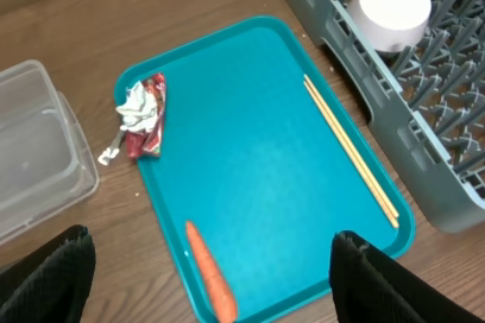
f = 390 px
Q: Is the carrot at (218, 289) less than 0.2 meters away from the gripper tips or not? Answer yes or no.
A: No.
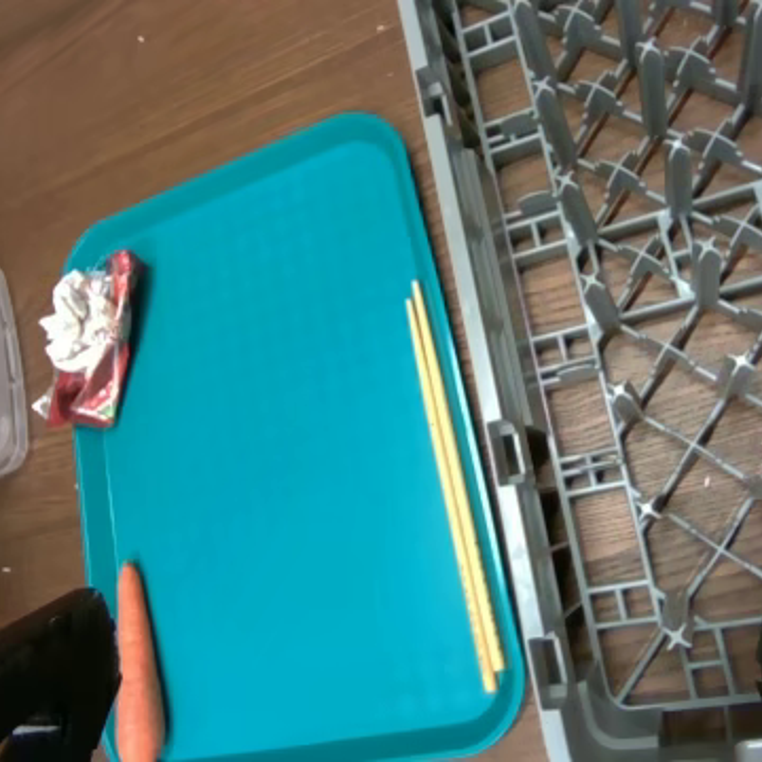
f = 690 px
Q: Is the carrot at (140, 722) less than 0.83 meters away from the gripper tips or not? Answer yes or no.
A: Yes.
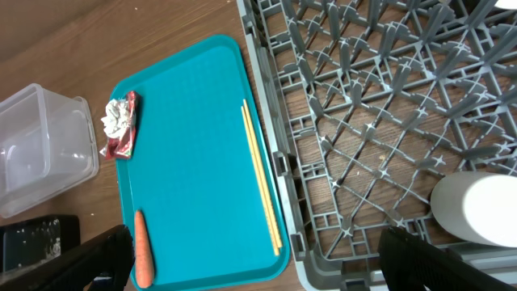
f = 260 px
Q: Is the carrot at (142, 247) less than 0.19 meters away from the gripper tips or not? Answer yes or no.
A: No.
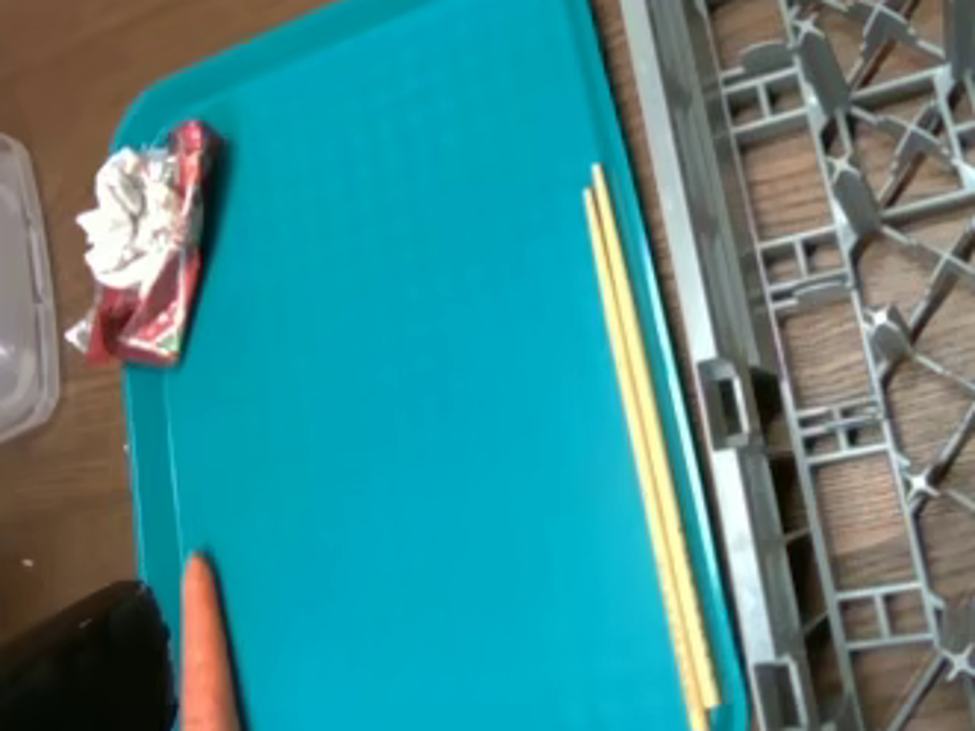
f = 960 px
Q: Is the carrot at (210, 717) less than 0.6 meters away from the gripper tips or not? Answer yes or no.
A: Yes.
